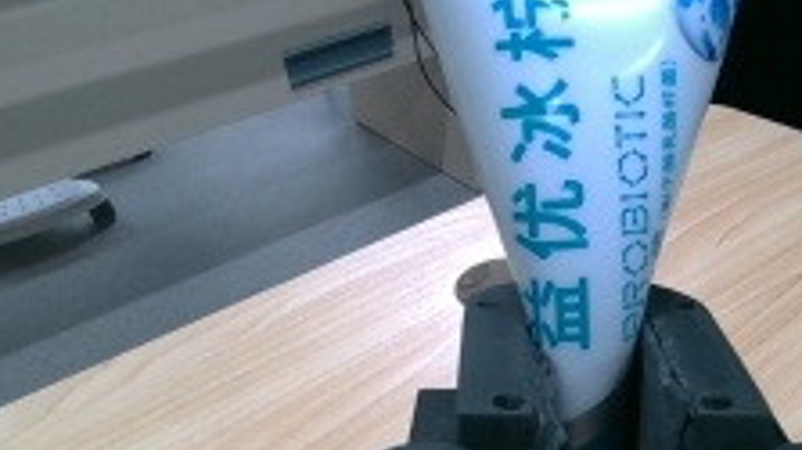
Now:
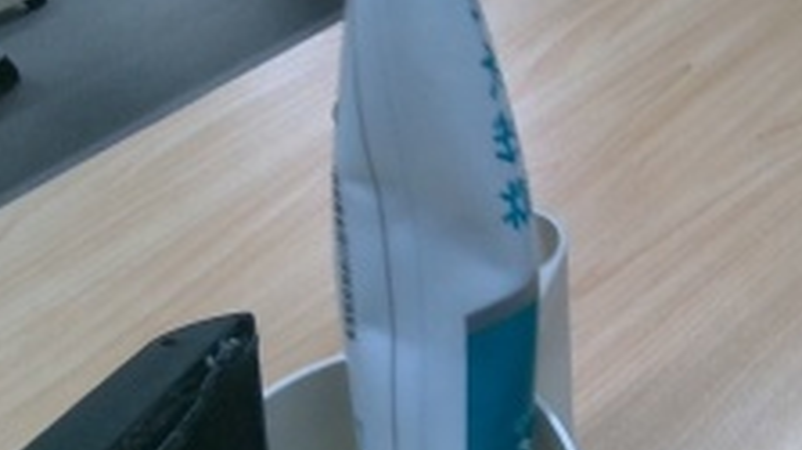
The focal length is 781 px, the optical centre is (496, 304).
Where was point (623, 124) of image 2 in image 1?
[741, 325]
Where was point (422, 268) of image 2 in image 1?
out of view
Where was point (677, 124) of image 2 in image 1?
[795, 330]
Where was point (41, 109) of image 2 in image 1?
[129, 249]
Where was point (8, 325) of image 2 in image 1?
out of view
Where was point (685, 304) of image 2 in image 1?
out of view
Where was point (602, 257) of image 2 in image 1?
out of view
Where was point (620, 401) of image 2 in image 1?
out of view
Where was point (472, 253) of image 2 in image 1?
out of view
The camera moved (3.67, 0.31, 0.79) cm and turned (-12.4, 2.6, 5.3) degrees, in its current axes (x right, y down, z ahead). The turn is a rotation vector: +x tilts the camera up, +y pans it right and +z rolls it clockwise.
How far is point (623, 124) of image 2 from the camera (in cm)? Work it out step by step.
Same point in image 1: (741, 325)
Lens distortion: small
With the camera's turn undone = (741, 325) rotated by (12.4, -2.6, -5.3) degrees = (700, 134)
Parallax in x = 700 - 623 = 77 px
Pixels from centre = 700 - 496 = 204 px
Depth = (focal length × move right - pixels from centre × move ahead) / parallax = (781 × 3.67 - 204 × 0.79) / 77 = (2866.27 - 161.16) / 77 = 2705.11 / 77 = 35.1 cm
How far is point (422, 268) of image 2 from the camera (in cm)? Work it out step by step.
Same point in image 1: out of view, so can't triangulate
Estimated depth ≈ 12.7 cm
